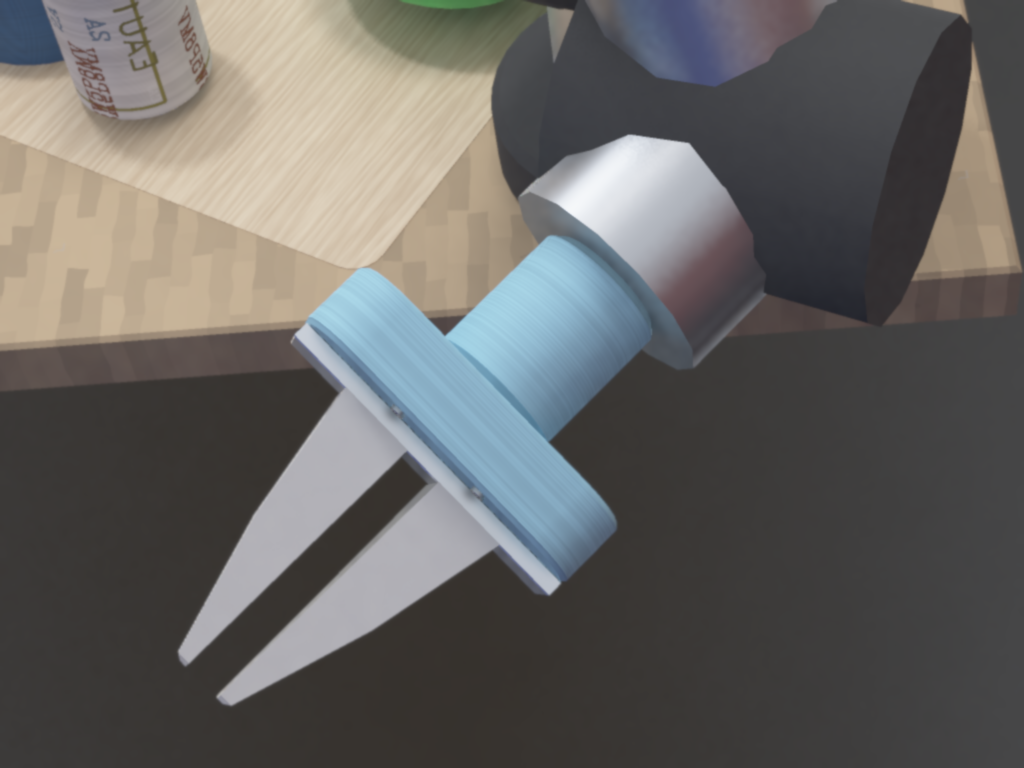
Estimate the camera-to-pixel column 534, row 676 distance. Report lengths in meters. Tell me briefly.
Depth: 1.48 meters.
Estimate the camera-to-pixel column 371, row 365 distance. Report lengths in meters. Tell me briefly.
Depth: 0.60 meters.
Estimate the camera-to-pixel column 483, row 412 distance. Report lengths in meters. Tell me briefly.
Depth: 0.61 meters.
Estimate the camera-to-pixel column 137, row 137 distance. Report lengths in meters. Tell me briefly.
Depth: 0.89 meters.
